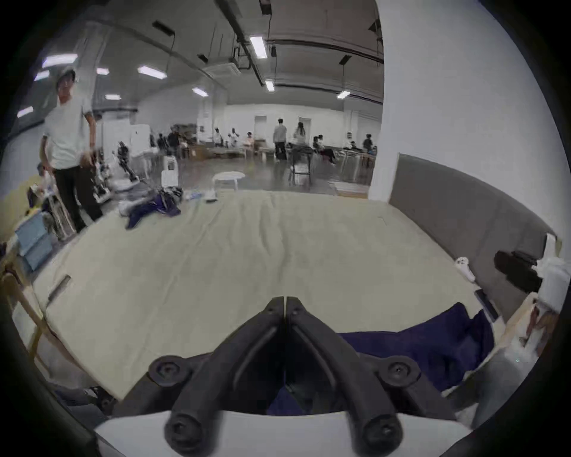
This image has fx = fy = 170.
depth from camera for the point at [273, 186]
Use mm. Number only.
3007
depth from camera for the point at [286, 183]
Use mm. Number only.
3345
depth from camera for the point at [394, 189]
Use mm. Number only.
1046
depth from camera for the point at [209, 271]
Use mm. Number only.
431
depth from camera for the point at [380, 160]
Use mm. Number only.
1354
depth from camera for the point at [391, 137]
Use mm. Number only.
1142
